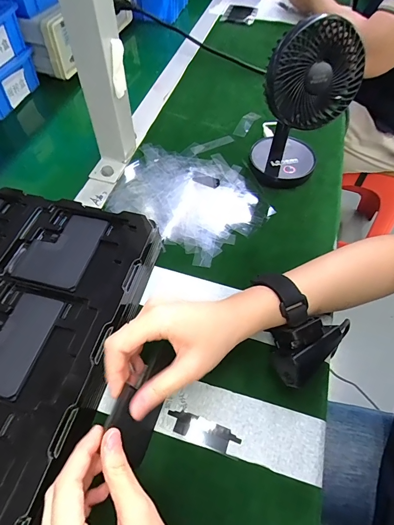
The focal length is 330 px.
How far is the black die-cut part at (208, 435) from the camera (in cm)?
28.9
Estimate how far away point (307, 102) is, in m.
0.36
